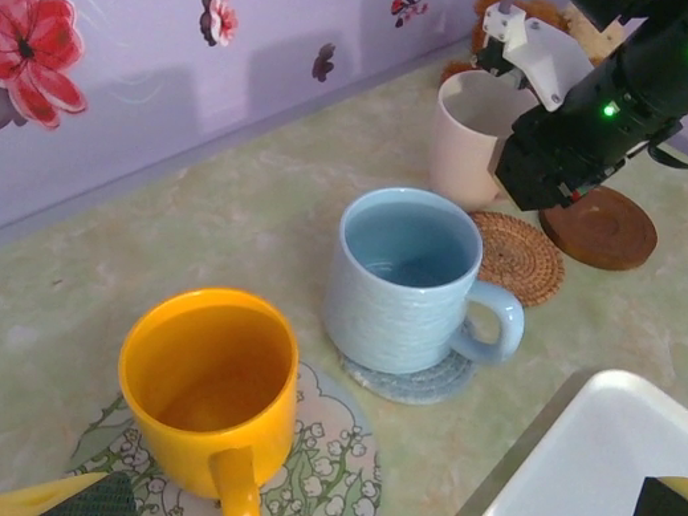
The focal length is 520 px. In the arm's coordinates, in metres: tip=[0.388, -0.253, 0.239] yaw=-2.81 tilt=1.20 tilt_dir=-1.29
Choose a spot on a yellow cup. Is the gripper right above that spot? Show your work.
Yellow cup: pixel (211, 387)
Spot straight below the gripper: below the image
Gap right in the image ~ -0.083 m
Gap up in the image ~ 0.127 m
Image right, in the arm's axes = (cos(yaw), sin(yaw)) = (cos(-2.81), sin(-2.81)) = (-0.946, -0.326)
Image up, in the arm's axes = (-sin(yaw), cos(yaw)) = (0.326, -0.946)
Move = gap right * image right + gap up * image up = -0.083 * (-0.946, -0.326) + 0.127 * (0.326, -0.946) = (0.120, -0.093) m
New position = tip + move = (0.388, -0.253) + (0.120, -0.093) = (0.508, -0.346) m
Length of the move = sqrt(0.120**2 + (-0.093)**2) = 0.152 m
Lined up (within 0.02 m)? 0.152 >= 0.02, so no
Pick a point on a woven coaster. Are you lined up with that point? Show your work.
Woven coaster: pixel (521, 258)
Spot straight below the gripper: below the image
Gap right in the image ~ 0.144 m
Gap up in the image ~ 0.284 m
Image right, in the arm's axes = (cos(yaw), sin(yaw)) = (cos(-2.81), sin(-2.81)) = (-0.946, -0.326)
Image up, in the arm's axes = (-sin(yaw), cos(yaw)) = (0.326, -0.946)
Move = gap right * image right + gap up * image up = 0.144 * (-0.946, -0.326) + 0.284 * (0.326, -0.946) = (-0.044, -0.316) m
New position = tip + move = (0.388, -0.253) + (-0.044, -0.316) = (0.344, -0.569) m
Length of the move = sqrt((-0.044)**2 + (-0.316)**2) = 0.319 m
Lined up (within 0.02 m)? 0.319 >= 0.02, so no
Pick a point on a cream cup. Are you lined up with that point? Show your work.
Cream cup: pixel (468, 139)
Spot straight below the gripper: below the image
Gap right in the image ~ 0.077 m
Gap up in the image ~ 0.309 m
Image right, in the arm's axes = (cos(yaw), sin(yaw)) = (cos(-2.81), sin(-2.81)) = (-0.946, -0.326)
Image up, in the arm's axes = (-sin(yaw), cos(yaw)) = (0.326, -0.946)
Move = gap right * image right + gap up * image up = 0.077 * (-0.946, -0.326) + 0.309 * (0.326, -0.946) = (0.028, -0.317) m
New position = tip + move = (0.388, -0.253) + (0.028, -0.317) = (0.416, -0.570) m
Length of the move = sqrt(0.028**2 + (-0.317)**2) = 0.318 m
Lined up (within 0.02 m)? 0.318 >= 0.02, so no
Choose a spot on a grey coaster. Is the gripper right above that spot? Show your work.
Grey coaster: pixel (410, 381)
Spot straight below the gripper: below the image
Gap right in the image ~ 0.044 m
Gap up in the image ~ 0.152 m
Image right, in the arm's axes = (cos(yaw), sin(yaw)) = (cos(-2.81), sin(-2.81)) = (-0.946, -0.326)
Image up, in the arm's axes = (-sin(yaw), cos(yaw)) = (0.326, -0.946)
Move = gap right * image right + gap up * image up = 0.044 * (-0.946, -0.326) + 0.152 * (0.326, -0.946) = (0.008, -0.158) m
New position = tip + move = (0.388, -0.253) + (0.008, -0.158) = (0.396, -0.411) m
Length of the move = sqrt(0.008**2 + (-0.158)**2) = 0.158 m
Lined up (within 0.02 m)? 0.158 >= 0.02, so no
